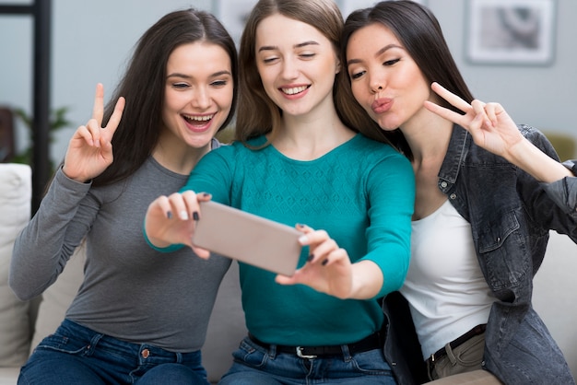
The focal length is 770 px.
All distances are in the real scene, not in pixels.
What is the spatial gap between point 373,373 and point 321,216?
344mm

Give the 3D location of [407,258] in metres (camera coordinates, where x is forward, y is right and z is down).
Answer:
(1.46, 0.23, 0.12)

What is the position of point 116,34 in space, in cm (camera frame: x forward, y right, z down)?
(610, -136, -125)

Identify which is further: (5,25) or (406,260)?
(5,25)

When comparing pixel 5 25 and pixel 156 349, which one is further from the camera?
pixel 5 25

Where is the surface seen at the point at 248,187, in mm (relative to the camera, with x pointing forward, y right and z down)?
(1667, -87, -11)

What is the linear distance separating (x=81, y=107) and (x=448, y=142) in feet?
16.1

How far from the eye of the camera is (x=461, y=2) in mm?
6270

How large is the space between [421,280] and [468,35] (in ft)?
16.3

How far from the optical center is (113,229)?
5.61 feet

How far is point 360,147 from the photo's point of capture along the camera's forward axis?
1.69m

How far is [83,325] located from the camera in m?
1.74

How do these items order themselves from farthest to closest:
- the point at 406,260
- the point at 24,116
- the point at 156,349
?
the point at 24,116 → the point at 156,349 → the point at 406,260

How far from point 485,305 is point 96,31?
5.04m

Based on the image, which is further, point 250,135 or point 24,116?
point 24,116

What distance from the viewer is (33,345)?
7.02 feet

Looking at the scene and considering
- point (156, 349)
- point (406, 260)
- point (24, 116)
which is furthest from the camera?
point (24, 116)

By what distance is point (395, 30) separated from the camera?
63.4 inches

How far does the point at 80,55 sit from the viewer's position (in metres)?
6.09

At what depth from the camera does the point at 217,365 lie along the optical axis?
6.96ft

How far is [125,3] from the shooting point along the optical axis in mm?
6078

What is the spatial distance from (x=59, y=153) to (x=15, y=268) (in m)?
4.70

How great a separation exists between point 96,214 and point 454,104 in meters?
0.82
